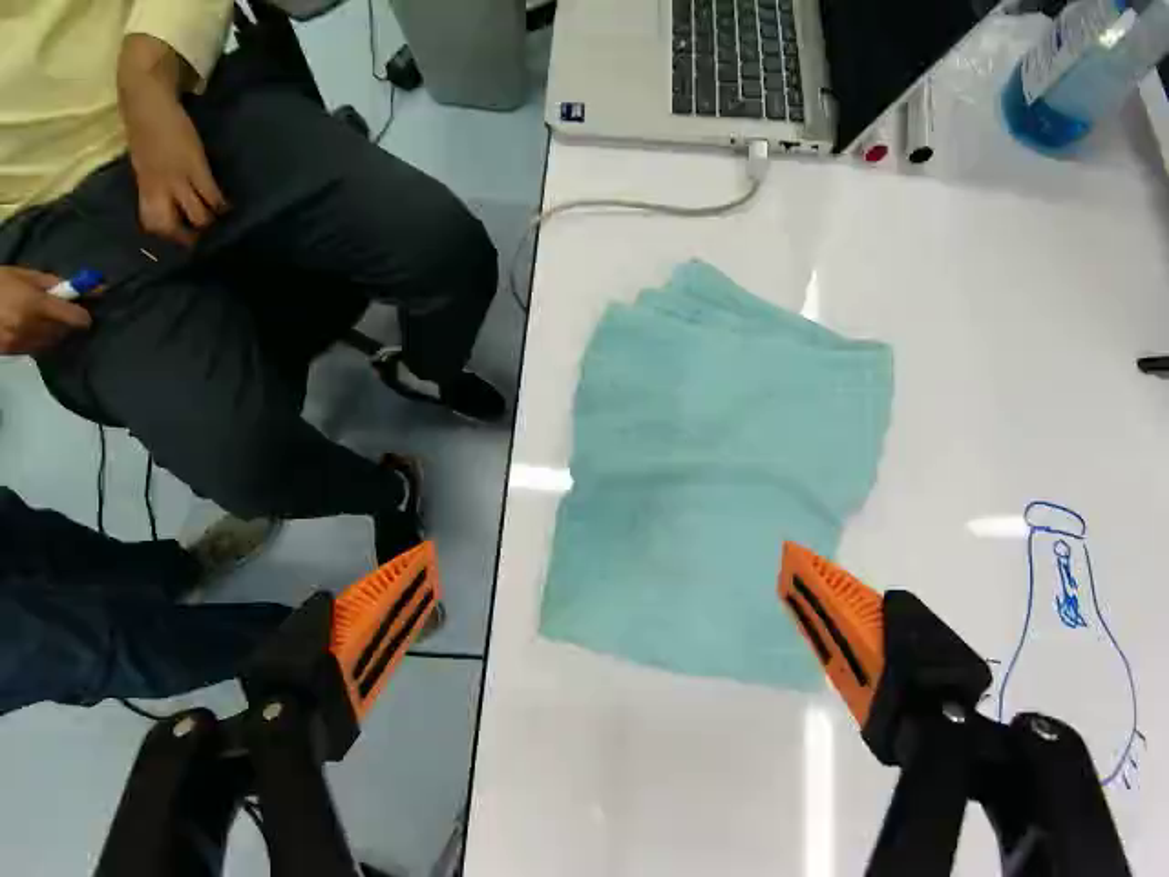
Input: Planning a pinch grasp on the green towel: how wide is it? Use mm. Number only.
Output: 173
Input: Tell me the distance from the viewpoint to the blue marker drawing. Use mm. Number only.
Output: 270
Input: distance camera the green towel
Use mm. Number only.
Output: 256
